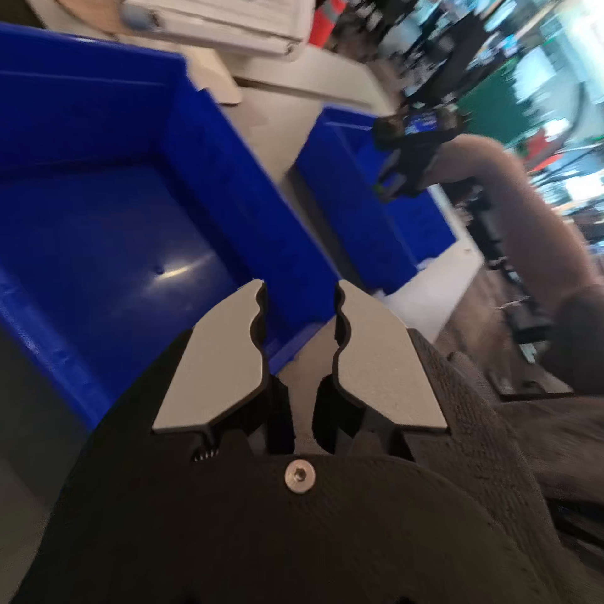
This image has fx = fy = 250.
Question: Need the closer of the counter at [271, 108] and the surface at [277, 22] to the camera.
Answer: The surface at [277, 22], it seems.

Question: Need the closer of the surface at [72, 133] and the surface at [219, 356] to the camera.
Answer: The surface at [219, 356], it seems.

Question: Need the closer of the surface at [1, 328] and the surface at [552, 100] to the camera.
Answer: The surface at [1, 328], it seems.

